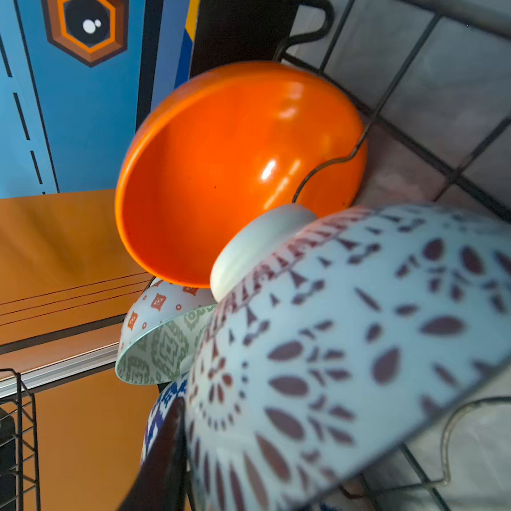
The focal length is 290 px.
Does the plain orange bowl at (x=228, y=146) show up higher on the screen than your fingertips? Yes.
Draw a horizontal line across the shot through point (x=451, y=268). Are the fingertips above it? No.
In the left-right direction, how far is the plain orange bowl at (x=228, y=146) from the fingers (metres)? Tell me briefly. 0.008 m right or so.
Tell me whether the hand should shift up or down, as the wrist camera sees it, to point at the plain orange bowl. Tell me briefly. Up, in the camera frame.
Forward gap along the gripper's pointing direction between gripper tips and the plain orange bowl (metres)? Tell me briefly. 0.073 m from the fingertips.
